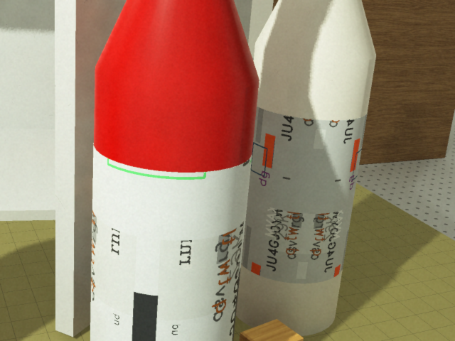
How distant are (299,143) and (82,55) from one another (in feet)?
0.446

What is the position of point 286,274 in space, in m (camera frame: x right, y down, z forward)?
(0.038, 0.067, 0.425)

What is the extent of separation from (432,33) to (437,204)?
834 millimetres

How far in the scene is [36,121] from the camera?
80.2 centimetres

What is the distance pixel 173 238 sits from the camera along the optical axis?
293mm

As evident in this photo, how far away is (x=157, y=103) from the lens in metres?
0.273

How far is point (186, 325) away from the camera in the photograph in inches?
12.22

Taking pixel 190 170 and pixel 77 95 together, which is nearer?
pixel 190 170

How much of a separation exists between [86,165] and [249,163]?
12.0 cm

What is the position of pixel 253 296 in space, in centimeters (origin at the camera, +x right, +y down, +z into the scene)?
(1.7, 8.4, 44.0)

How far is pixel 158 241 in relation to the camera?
29.3 centimetres

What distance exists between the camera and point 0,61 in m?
0.769

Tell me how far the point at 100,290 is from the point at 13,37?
0.527m

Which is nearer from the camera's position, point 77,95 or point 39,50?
point 77,95

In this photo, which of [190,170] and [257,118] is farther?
[257,118]

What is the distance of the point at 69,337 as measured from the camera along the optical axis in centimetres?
41.8

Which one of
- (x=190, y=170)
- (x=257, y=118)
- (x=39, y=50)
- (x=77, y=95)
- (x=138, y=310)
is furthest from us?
(x=39, y=50)

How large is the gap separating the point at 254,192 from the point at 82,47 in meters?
0.141

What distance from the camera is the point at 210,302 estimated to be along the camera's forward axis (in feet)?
1.027

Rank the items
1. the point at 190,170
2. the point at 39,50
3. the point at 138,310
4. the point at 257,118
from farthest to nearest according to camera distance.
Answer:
the point at 39,50 > the point at 257,118 > the point at 138,310 > the point at 190,170

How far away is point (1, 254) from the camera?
515mm

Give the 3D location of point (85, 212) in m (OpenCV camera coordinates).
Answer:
(-0.085, 0.025, 0.397)

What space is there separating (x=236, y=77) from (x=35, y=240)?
32.1 centimetres
